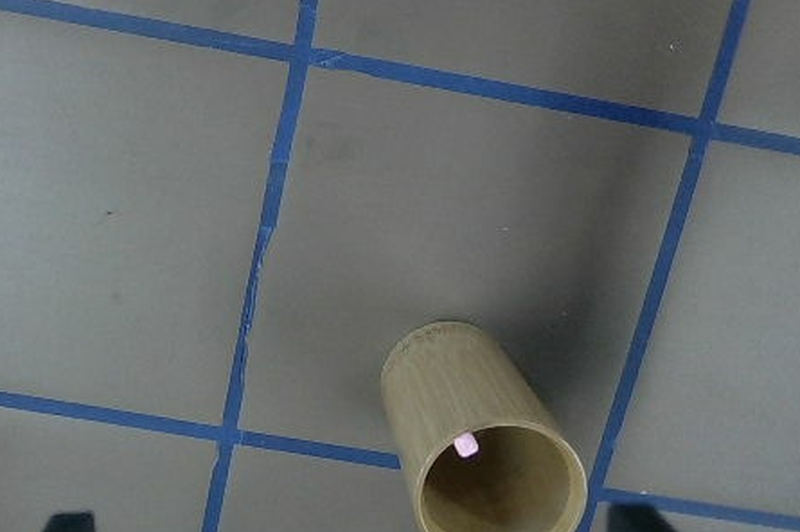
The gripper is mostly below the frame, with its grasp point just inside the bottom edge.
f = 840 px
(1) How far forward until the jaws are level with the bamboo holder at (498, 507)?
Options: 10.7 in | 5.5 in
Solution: 10.7 in
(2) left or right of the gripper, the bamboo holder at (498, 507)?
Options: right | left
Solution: right
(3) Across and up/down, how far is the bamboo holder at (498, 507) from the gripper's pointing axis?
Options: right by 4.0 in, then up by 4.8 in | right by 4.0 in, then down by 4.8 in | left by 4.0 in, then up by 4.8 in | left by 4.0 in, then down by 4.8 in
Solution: right by 4.0 in, then down by 4.8 in
